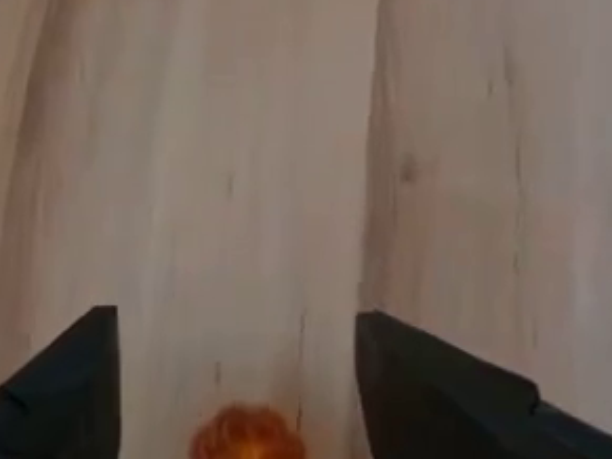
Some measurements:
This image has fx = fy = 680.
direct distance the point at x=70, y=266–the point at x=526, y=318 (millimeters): 99
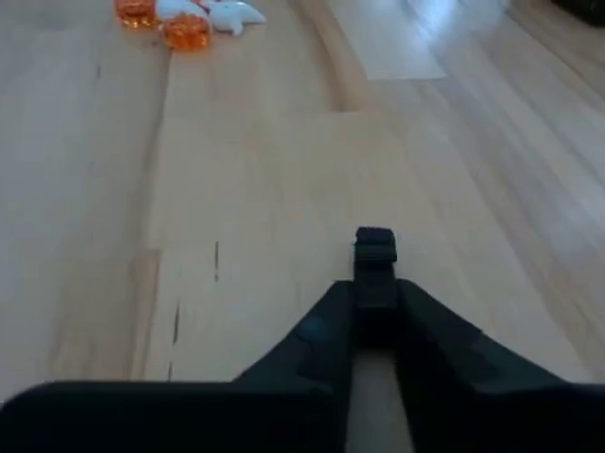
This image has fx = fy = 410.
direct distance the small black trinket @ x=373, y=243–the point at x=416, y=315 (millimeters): 31
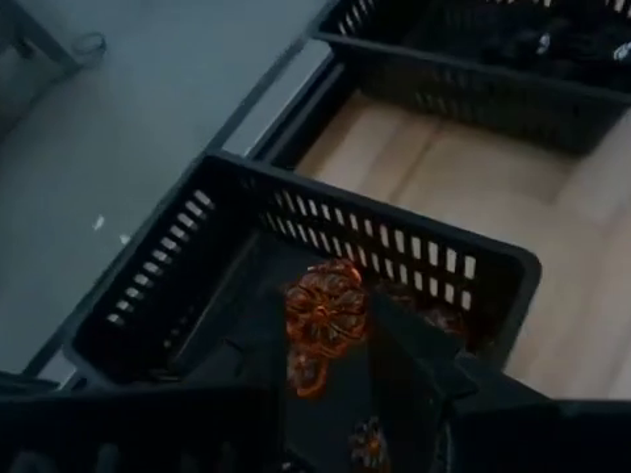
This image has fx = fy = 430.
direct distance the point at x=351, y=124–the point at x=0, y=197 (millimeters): 2111
